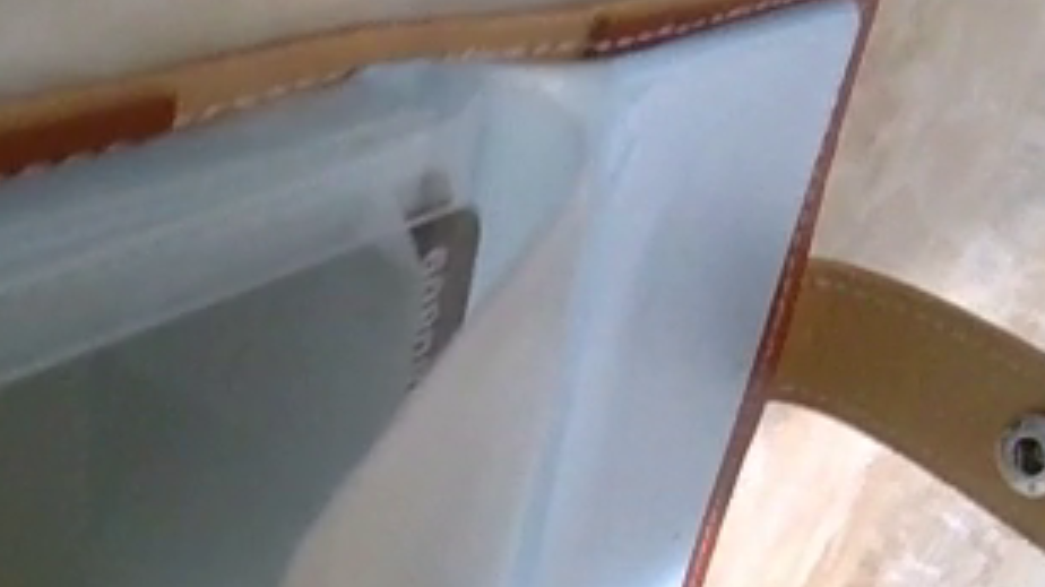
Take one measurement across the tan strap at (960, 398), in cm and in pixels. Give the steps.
Real size ≈ 2.0 cm
Edges: (923, 465), (999, 329)
Apparent size = √((999 − 923)² + (465 − 329)²) = 156 px
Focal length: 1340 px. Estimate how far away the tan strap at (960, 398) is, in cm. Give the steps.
Depth = focal length × real size / apparent size = 1340 × 2.0 / 156 = 17.2 cm
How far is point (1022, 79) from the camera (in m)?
0.226
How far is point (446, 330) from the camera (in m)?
0.098
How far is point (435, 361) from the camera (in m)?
0.099
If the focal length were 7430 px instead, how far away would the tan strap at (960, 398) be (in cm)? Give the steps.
Depth = focal length × real size / apparent size = 7430 × 2.0 / 156 = 95.3 cm
